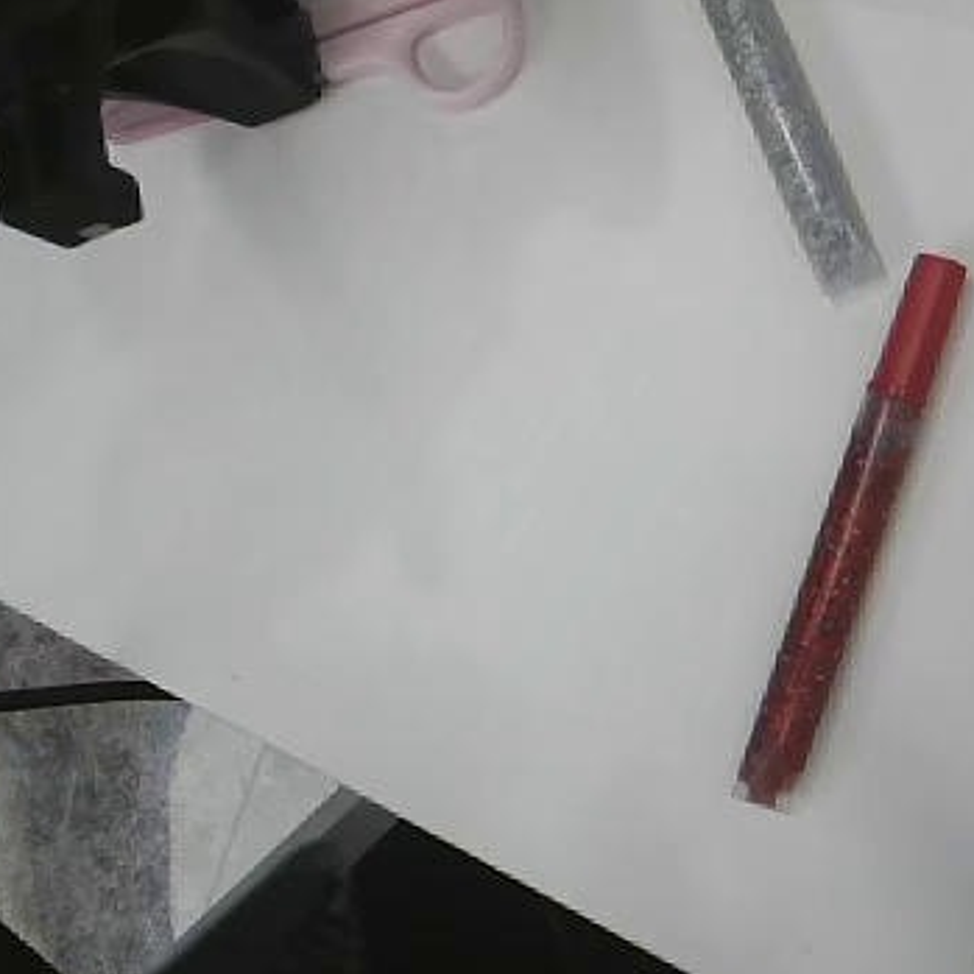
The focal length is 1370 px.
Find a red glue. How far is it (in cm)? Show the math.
Pixel: (855, 531)
Opposite edges: (761, 802), (946, 258)
Size in pixels = √((946 - 761)² + (802 - 258)²) = 575 px
Real size ≈ 12.9 cm
Distance = focal length × real size / size in pixels = 1370 × 12.9 / 575 = 30.7 cm
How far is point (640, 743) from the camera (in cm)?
33.6
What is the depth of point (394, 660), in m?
0.356
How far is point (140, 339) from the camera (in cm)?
37.9
